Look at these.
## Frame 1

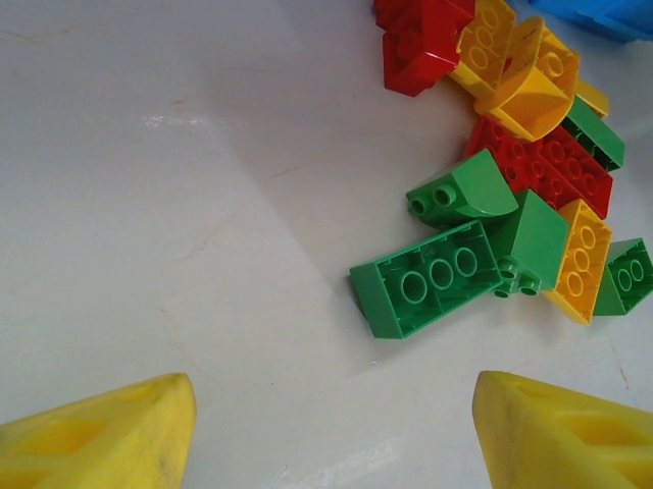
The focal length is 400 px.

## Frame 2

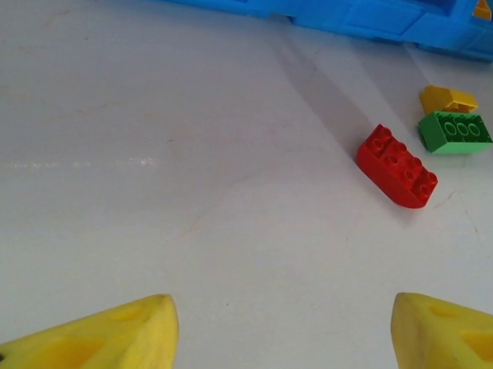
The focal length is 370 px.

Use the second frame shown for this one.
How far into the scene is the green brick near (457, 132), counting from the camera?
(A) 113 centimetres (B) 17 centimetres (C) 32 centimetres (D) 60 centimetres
(C) 32 centimetres
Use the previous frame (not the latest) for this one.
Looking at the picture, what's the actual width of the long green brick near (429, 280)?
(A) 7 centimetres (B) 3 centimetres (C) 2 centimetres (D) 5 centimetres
(B) 3 centimetres
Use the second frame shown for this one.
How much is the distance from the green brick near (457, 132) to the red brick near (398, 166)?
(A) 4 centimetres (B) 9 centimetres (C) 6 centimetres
(B) 9 centimetres
